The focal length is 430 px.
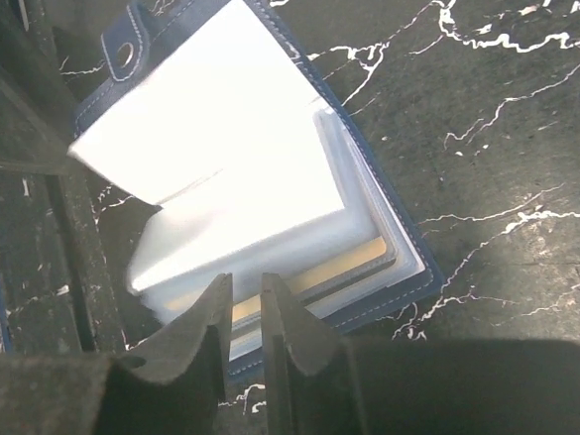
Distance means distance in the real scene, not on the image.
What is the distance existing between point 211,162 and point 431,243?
0.094m

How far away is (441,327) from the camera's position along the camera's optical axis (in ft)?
0.554

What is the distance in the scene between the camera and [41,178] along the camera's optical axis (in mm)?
265

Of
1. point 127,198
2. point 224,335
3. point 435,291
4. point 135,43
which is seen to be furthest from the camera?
point 127,198

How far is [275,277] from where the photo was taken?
13.5 cm

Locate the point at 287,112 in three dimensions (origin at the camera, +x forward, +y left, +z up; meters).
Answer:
(0.169, 0.002, 0.041)

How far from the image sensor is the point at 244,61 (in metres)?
0.156

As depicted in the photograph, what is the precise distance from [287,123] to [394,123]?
0.149ft

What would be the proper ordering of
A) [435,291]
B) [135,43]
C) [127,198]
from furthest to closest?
1. [127,198]
2. [435,291]
3. [135,43]

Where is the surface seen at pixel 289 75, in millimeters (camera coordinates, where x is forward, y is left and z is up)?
(161, 1, 53)

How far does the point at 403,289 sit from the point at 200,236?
8.1 centimetres

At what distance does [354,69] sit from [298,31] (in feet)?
0.113

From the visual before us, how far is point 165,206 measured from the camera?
0.191 m

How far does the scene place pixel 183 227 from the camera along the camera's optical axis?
17.4 centimetres

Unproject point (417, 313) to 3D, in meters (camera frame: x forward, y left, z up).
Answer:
(0.173, -0.050, -0.038)

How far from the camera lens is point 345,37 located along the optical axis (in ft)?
0.633

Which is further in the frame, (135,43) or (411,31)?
(411,31)

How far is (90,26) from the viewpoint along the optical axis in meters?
0.254

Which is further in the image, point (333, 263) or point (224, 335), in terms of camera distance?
point (333, 263)

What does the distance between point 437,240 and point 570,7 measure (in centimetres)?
9.5

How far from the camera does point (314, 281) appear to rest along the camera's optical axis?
164mm

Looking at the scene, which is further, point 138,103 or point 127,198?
point 127,198

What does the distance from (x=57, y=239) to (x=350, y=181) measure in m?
0.196
